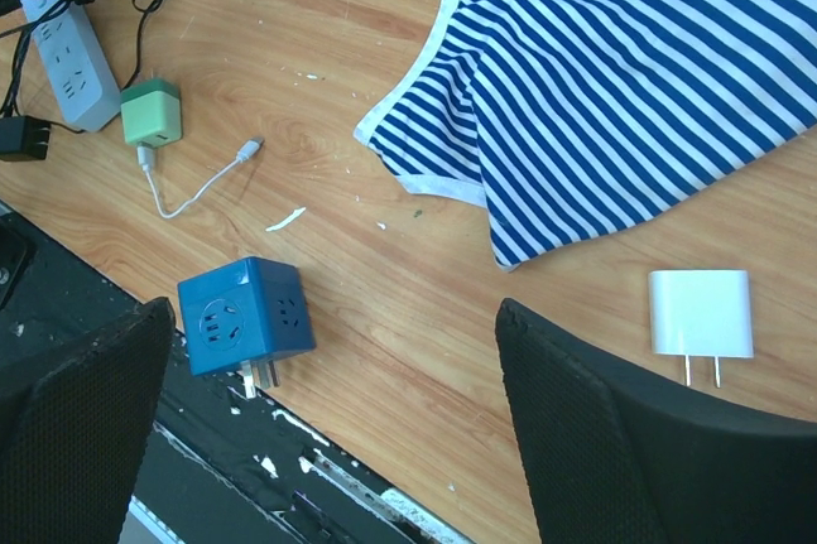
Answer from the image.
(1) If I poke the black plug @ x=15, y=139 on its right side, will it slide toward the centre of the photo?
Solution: no
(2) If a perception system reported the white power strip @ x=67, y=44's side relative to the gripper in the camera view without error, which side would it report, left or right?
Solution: left
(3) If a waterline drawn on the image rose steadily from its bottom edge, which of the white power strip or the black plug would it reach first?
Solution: the black plug
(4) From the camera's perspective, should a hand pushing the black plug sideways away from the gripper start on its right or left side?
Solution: right
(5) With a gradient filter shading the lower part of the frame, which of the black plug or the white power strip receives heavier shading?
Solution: the black plug
